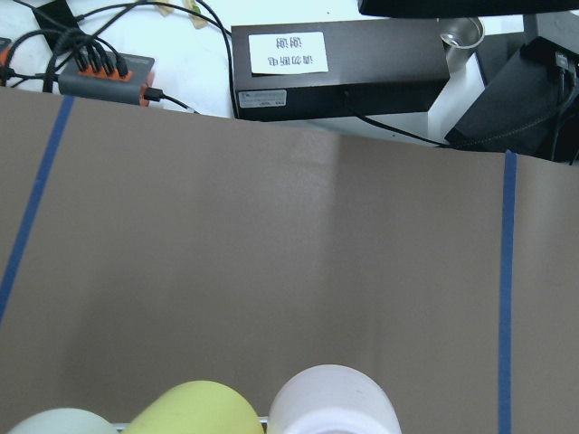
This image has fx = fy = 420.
Q1. Compute the depth of the point at (291, 100) in camera coordinates. Roughly is fine.
A1. 453mm

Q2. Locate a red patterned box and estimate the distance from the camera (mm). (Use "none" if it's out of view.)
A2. none

Q3. Does the photo show a yellow cup? (yes/no)
A3. Yes

Q4. Out of the point at (113, 257) and the black box at (338, 68), which is closer in? (Use "none" if it's out of view.)
A4. The point at (113, 257)

